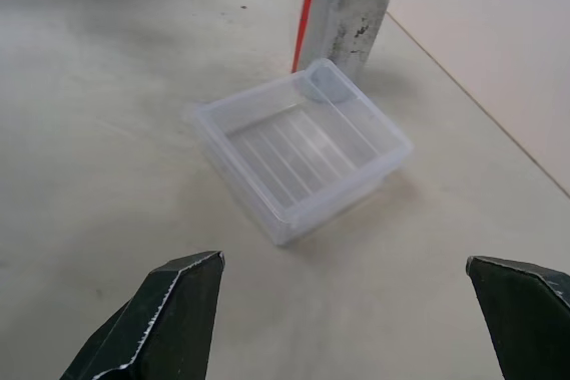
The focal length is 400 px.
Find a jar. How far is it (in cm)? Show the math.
Location: (347, 26)
Edges: (299, 23), (376, 34)
Size in the image = √((376 - 299)² + (34 - 23)²) = 78 px
Physical size ≈ 5.4 cm
Depth = focal length · physical size / size in the image = 400 · 5.4 / 78 = 27.7 cm
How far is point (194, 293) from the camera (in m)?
0.080
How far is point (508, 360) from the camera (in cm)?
8.5
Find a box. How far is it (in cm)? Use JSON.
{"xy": [300, 156], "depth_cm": 26.8}
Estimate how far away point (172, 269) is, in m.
0.078
